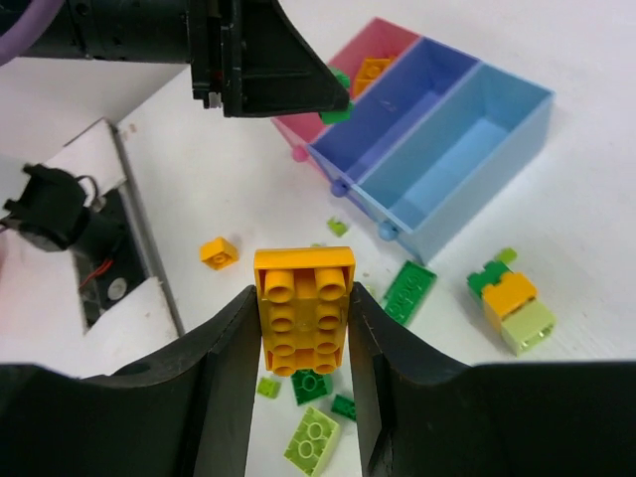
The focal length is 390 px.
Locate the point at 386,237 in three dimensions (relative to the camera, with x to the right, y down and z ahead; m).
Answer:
(0.060, -0.004, 0.356)

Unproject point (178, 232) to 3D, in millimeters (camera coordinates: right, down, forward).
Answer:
(-188, -12, 522)

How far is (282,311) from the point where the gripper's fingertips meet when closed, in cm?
2.2

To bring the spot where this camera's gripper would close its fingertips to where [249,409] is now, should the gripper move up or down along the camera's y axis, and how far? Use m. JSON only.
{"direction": "down", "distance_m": 0.031}

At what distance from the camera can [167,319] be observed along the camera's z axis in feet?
1.529

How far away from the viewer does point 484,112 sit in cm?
40.2

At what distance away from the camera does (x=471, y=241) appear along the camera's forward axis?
0.363 m

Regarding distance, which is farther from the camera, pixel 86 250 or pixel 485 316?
pixel 86 250

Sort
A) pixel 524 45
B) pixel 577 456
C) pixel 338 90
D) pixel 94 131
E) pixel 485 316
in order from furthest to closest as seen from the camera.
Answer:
pixel 94 131
pixel 524 45
pixel 485 316
pixel 338 90
pixel 577 456

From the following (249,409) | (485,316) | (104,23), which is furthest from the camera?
(485,316)

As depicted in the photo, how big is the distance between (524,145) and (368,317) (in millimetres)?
304

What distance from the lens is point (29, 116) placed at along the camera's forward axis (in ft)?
2.170

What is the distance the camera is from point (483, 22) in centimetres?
46.6

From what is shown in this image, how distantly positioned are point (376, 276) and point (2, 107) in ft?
2.210

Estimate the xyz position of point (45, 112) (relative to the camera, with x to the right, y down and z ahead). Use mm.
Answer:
(-474, -222, 669)

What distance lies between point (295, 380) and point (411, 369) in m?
0.303

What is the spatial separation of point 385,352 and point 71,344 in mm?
567

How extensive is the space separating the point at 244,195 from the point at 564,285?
0.360 meters

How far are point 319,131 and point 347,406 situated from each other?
1.041 ft

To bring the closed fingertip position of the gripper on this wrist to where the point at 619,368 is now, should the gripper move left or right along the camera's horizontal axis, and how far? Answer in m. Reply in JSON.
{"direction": "right", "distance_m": 0.031}

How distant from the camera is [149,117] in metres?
0.666

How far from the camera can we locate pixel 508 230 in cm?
35.5

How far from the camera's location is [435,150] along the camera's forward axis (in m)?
0.393

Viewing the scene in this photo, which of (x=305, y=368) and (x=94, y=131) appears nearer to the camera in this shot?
(x=305, y=368)

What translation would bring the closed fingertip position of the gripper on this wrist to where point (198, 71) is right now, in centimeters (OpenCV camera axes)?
(-6.2, -11.4, 6.8)

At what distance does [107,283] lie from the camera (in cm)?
52.8

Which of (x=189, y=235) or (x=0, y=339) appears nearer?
(x=189, y=235)
